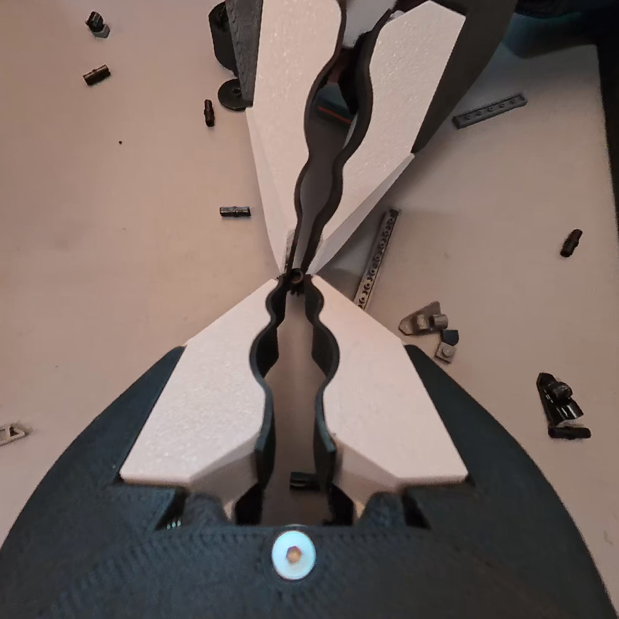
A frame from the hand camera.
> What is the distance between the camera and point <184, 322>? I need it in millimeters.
172
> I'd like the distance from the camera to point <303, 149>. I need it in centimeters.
12.4
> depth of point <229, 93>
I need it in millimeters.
214
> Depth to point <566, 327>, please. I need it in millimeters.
180
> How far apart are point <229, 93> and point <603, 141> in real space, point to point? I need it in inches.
9.0
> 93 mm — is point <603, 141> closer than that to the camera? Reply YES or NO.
NO
